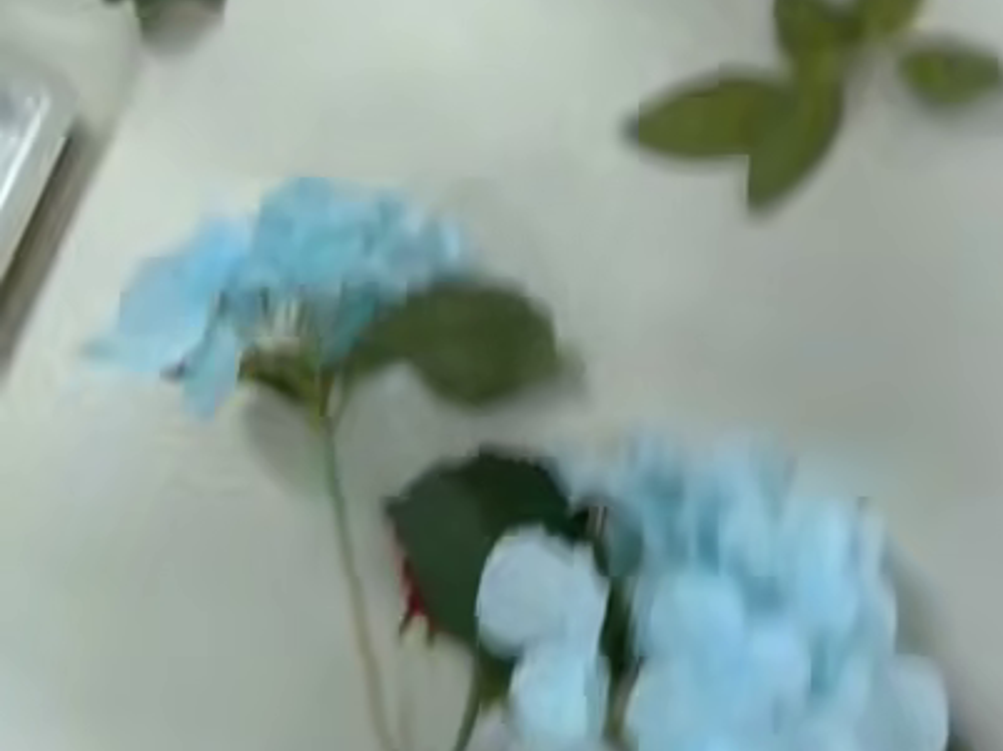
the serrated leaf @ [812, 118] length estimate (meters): 0.059
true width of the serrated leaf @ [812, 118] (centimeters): 2.6
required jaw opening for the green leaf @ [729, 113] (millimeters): 35
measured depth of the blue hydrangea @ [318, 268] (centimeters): 37.7
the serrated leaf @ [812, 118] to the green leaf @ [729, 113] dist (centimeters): 4.1
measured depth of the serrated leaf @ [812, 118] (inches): 15.6
